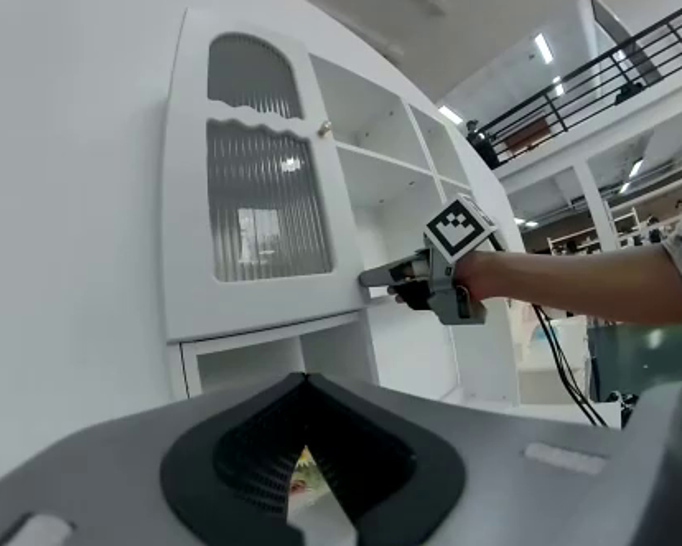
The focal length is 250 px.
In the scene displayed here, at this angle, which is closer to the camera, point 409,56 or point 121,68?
point 121,68

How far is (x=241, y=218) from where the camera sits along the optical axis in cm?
29.5

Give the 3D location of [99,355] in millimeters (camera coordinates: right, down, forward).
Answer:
(-424, 157, 312)

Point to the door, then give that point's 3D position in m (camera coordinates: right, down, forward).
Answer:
(251, 197), at (-0.119, -0.103, 0.310)

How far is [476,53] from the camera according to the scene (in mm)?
3612

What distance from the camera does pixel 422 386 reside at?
2.725ft

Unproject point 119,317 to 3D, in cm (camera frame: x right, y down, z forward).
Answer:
(-40.2, 8.9, 34.7)

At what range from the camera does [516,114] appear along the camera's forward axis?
3792mm

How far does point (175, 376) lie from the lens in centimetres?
22.1

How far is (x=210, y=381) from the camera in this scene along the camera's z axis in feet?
1.415

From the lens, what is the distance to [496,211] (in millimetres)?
1863

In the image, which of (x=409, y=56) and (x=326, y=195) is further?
(x=409, y=56)

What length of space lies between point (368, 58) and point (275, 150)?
1.451 metres

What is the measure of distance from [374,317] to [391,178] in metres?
0.405

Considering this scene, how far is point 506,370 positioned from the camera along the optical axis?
82.8cm

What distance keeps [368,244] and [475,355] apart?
61.1 centimetres

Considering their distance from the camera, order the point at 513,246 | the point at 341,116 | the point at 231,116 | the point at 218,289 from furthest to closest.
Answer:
the point at 513,246, the point at 341,116, the point at 231,116, the point at 218,289

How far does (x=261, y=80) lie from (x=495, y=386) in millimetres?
1179
